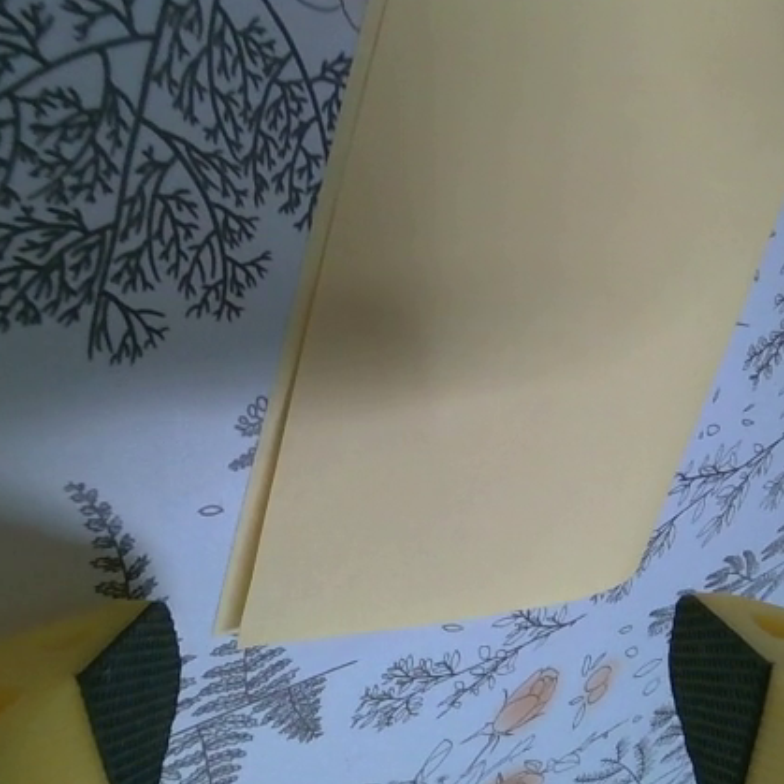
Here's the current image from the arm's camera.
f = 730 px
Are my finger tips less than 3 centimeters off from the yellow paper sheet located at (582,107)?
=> no
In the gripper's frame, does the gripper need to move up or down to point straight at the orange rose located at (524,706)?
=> down
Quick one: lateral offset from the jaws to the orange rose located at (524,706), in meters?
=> 0.025 meters to the right
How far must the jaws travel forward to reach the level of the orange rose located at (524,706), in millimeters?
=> 46 millimeters
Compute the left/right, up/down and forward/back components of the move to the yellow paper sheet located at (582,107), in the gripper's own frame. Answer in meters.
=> 0.023 meters to the right, then 0.059 meters up, then 0.039 meters forward
